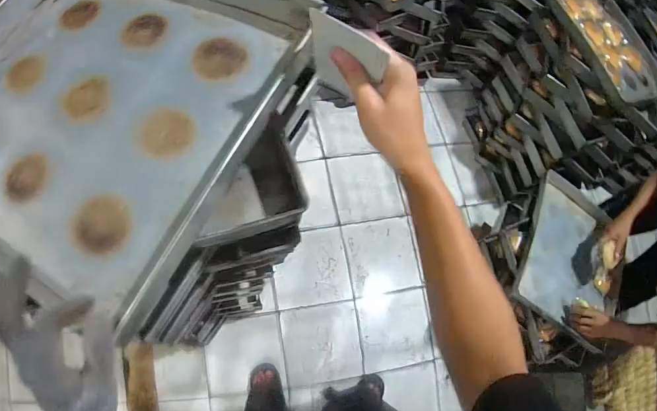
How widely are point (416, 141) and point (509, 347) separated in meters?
0.224

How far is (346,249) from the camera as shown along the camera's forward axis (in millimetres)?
1616

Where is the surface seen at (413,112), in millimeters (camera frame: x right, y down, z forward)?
(85, -89, 390)

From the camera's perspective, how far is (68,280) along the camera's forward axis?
34.9 cm

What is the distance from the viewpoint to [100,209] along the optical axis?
38.0 cm

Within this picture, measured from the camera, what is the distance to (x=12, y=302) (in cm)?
25.8

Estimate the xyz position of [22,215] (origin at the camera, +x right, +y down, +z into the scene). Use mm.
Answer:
(-335, 7, 365)

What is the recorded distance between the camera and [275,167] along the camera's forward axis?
48.7cm

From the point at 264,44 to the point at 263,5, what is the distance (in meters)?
0.070

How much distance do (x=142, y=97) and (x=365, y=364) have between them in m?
1.342

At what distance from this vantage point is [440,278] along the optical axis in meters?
0.398

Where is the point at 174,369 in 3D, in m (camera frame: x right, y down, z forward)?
(-0.555, 0.617, 1.375)

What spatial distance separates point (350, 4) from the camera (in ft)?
4.406

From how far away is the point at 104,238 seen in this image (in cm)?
36.9

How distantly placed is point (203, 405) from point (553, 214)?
141.2 cm

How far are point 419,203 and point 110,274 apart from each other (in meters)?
0.315

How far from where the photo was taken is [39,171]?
0.388 metres
